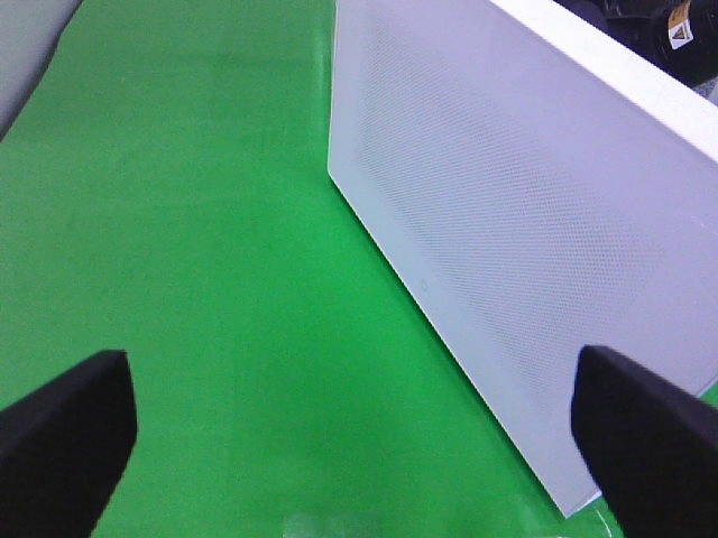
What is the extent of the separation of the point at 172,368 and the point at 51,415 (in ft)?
0.977

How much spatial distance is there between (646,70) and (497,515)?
249mm

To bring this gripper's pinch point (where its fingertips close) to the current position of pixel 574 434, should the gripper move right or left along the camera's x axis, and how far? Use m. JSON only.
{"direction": "right", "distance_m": 0.048}

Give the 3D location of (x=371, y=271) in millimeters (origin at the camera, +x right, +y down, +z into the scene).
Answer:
(12, 22, 440)

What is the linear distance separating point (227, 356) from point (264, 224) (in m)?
0.130

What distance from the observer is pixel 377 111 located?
387 mm

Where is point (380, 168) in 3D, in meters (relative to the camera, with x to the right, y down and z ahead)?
(0.018, -0.056, 0.408)

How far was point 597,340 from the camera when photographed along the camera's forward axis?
0.258 metres

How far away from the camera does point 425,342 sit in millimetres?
398

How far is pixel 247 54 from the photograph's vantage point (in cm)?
66.1

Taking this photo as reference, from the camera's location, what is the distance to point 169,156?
0.527 metres

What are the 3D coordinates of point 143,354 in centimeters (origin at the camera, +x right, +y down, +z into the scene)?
(-14.5, 7.5, 37.8)

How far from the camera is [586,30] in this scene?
24.6cm

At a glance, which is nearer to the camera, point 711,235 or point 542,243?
point 711,235

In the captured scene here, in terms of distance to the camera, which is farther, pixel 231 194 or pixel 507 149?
pixel 231 194

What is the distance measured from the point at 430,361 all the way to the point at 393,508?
10.1 cm

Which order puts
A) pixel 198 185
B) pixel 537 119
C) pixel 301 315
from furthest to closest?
pixel 198 185 → pixel 301 315 → pixel 537 119

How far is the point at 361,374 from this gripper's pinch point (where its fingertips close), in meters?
0.263

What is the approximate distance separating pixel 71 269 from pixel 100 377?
36.3cm

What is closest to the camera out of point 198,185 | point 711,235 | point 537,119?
point 711,235

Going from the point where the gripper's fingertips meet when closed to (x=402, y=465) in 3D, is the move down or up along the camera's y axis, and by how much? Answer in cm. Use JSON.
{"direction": "down", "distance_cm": 10.3}

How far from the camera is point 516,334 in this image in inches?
12.37

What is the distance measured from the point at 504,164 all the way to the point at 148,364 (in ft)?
0.863

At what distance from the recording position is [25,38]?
0.608 meters

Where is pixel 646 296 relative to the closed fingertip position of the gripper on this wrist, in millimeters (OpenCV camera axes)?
(118, -11, 106)

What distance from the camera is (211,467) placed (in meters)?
0.330
